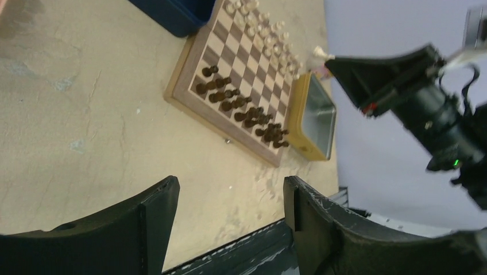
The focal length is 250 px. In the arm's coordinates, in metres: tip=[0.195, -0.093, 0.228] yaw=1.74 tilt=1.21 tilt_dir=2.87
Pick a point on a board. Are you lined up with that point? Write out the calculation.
Board: at (222, 47)
Where the gripper would land, going straight down: (98, 181)
Gap right in the image ≈ 0.162 m
Gap up in the image ≈ 0.233 m
Image right, in the arm's axes = (cos(yaw), sin(yaw)) = (cos(1.74), sin(1.74)) = (-0.168, 0.986)
Image up, in the arm's axes = (-sin(yaw), cos(yaw)) = (-0.986, -0.168)
Move = gap right · image right + gap up · image up = 0.162 · (-0.168, 0.986) + 0.233 · (-0.986, -0.168) = (-0.257, 0.121) m
Goal = tip + move = (0.195, -0.093) + (-0.257, 0.121) = (-0.062, 0.028) m
Distance to move = √((-0.257)² + 0.121²) = 0.284 m
Lined up (within 0.02 m)? 0.284 ≥ 0.02, so no
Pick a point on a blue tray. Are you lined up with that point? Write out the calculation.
Blue tray: at (181, 15)
Where the gripper would land, going straight down: (98, 181)
Gap right in the image ≈ 0.063 m
Gap up in the image ≈ 0.229 m
Image right, in the arm's axes = (cos(yaw), sin(yaw)) = (cos(1.74), sin(1.74)) = (-0.168, 0.986)
Image up, in the arm's axes = (-sin(yaw), cos(yaw)) = (-0.986, -0.168)
Move = gap right · image right + gap up · image up = 0.063 · (-0.168, 0.986) + 0.229 · (-0.986, -0.168) = (-0.236, 0.024) m
Goal = tip + move = (0.195, -0.093) + (-0.236, 0.024) = (-0.041, -0.069) m
Distance to move = √((-0.236)² + 0.024²) = 0.237 m
Lined up (within 0.02 m)? 0.237 ≥ 0.02, so no
